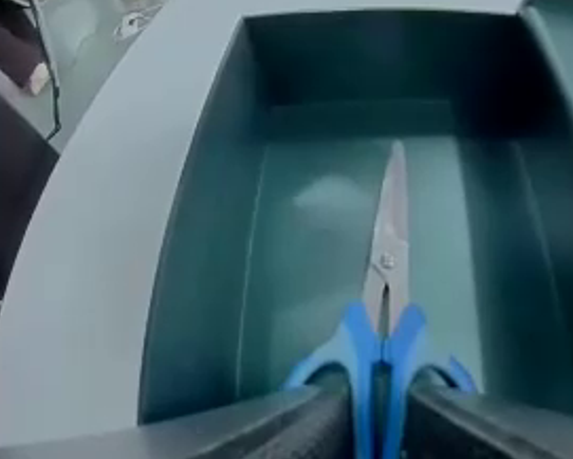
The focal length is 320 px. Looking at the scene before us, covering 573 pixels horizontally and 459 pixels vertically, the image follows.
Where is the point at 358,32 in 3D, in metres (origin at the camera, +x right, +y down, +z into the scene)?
(0.030, -0.095, 0.137)

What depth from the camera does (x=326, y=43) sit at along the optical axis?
14.6 centimetres

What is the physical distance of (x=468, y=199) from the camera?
5.48 inches

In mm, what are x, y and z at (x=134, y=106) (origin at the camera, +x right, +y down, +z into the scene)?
(-111, -84, 220)

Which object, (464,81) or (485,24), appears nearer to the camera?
(485,24)

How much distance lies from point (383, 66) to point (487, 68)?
0.180 feet

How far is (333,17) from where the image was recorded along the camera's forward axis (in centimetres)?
13.4

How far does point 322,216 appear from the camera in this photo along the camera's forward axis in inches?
6.18

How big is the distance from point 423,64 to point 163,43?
21.6cm

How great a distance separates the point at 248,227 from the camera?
163 millimetres

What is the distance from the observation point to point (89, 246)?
180mm

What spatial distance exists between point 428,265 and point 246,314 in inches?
3.48

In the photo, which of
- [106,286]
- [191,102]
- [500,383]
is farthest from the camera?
[191,102]

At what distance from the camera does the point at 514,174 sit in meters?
0.136

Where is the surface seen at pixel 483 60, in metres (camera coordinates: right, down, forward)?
(0.094, -0.087, 0.128)

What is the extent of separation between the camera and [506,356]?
0.111 m

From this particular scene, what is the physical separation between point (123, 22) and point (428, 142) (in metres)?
2.272

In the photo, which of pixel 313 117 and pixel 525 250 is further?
pixel 313 117

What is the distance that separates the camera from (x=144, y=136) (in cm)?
20.4

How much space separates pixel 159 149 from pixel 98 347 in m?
0.115

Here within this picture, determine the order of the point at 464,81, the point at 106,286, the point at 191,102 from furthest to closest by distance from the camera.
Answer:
the point at 191,102 → the point at 106,286 → the point at 464,81
